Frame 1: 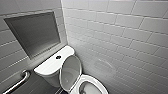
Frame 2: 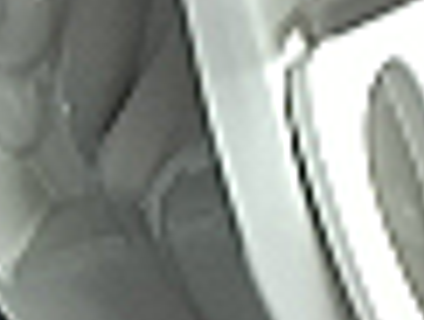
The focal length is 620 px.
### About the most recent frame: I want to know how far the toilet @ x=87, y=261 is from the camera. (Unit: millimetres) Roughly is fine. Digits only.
625

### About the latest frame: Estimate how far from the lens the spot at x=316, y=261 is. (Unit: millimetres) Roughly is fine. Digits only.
387

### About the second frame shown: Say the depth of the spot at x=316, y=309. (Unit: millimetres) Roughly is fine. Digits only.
395

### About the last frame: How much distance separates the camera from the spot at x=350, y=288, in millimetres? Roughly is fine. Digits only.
382

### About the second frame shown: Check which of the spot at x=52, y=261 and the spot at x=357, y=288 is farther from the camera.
spot at x=52, y=261

